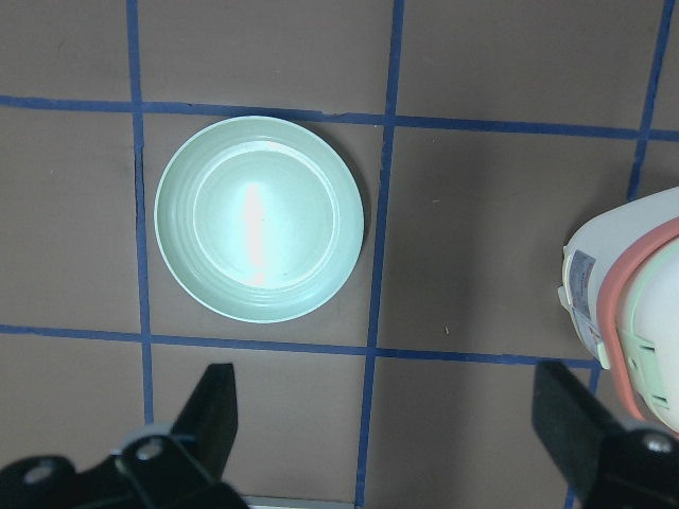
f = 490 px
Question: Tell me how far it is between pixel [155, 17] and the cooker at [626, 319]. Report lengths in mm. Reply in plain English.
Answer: The distance of pixel [155, 17] from the cooker at [626, 319] is about 472 mm.

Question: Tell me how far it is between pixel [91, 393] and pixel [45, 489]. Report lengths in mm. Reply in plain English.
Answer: The distance of pixel [91, 393] from pixel [45, 489] is about 498 mm.

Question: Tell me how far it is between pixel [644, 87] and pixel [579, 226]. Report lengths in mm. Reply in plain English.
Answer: The distance of pixel [644, 87] from pixel [579, 226] is about 142 mm.

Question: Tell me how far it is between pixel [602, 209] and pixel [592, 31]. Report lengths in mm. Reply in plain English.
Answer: The distance of pixel [602, 209] from pixel [592, 31] is about 167 mm.

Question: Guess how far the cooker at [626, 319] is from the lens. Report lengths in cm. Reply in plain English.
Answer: Relative to the camera, the cooker at [626, 319] sits at a depth of 32.4 cm.

